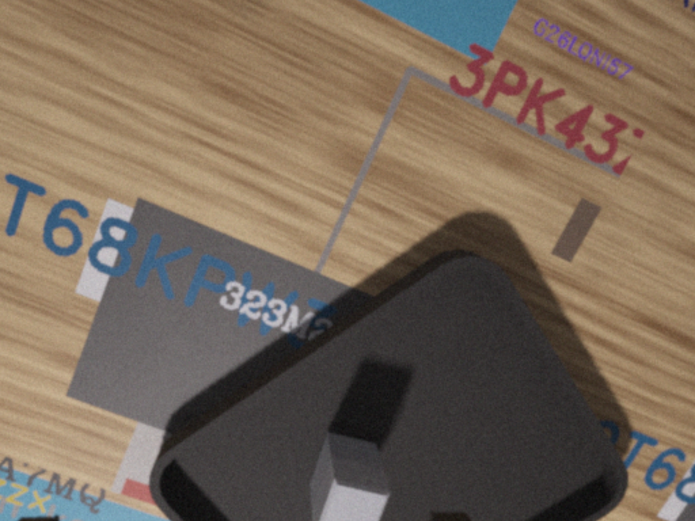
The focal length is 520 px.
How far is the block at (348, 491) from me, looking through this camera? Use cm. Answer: 19.7 cm
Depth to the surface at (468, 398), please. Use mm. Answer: 235 mm
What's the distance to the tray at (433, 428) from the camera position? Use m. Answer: 0.236 m
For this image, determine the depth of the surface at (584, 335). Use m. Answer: 0.238 m
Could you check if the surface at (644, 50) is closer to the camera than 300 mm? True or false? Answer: true
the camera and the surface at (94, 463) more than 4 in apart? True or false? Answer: true
